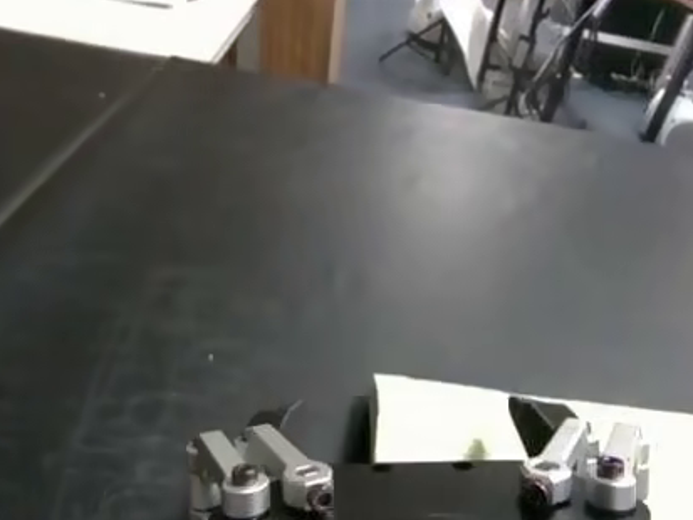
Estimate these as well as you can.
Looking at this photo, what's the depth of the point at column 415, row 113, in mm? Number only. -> 534
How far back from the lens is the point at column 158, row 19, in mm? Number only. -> 666
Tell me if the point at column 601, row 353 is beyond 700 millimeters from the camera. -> No
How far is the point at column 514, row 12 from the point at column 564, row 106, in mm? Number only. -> 779
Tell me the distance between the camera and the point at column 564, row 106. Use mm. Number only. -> 3200
